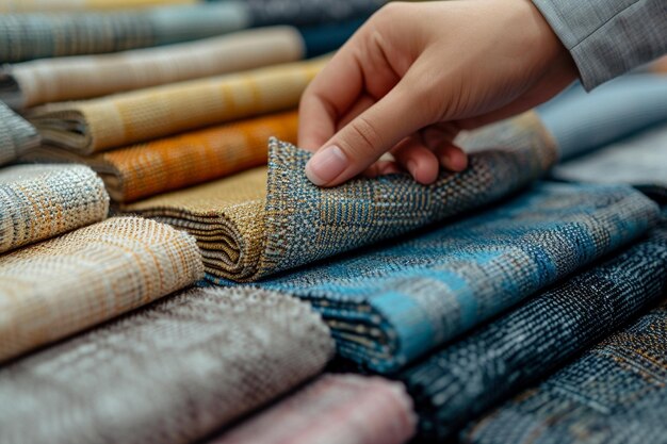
At what distance from the camera does the tan woven fabric at pixel (171, 108) appear? Answer: approx. 52.5 centimetres
